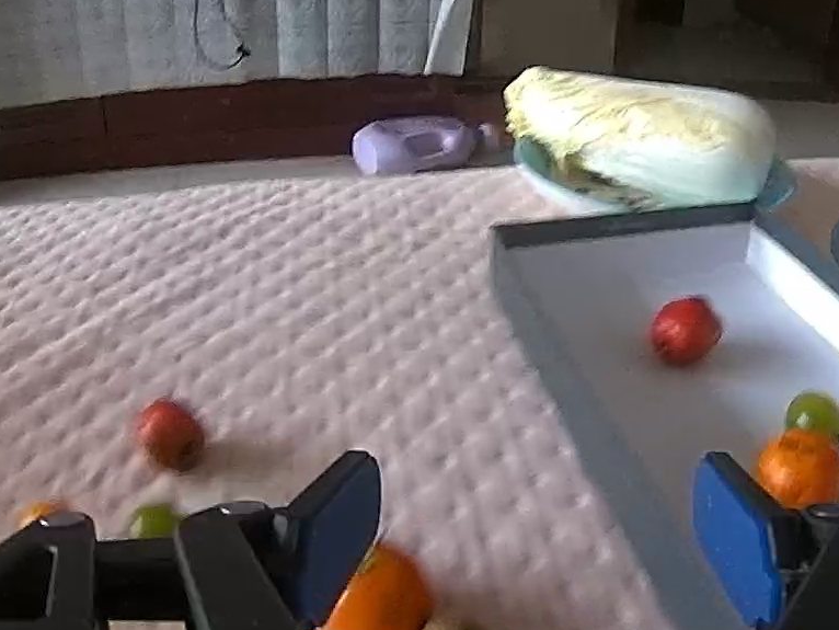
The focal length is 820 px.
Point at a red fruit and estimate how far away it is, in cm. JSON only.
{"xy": [686, 330], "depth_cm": 40.0}
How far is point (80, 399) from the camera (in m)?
0.358
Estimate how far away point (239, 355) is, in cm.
40.4
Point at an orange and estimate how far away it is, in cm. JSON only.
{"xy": [804, 469], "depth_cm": 30.5}
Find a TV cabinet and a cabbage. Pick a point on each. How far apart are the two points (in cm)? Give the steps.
TV cabinet: pixel (213, 31), depth ~ 164.9 cm
Cabbage: pixel (640, 135), depth ~ 55.8 cm
Gap in the image plane ~ 90.6 cm
Depth gap = 164.9 - 55.8 = 109.1 cm
Total distance = sqrt(gap in the image plane**2 + depth gap**2) = sqrt(90.6**2 + 109.1**2) = 141.8 cm
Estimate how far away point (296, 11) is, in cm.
168.4
